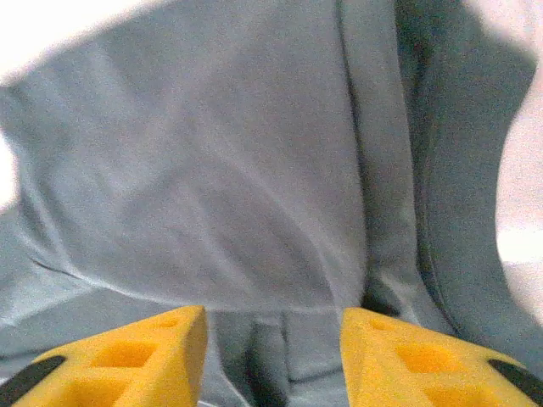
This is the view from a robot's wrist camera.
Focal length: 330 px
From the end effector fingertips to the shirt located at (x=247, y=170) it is 8 cm.
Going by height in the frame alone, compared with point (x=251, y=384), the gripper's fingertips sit higher.
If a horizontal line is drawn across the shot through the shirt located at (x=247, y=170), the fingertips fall below it.
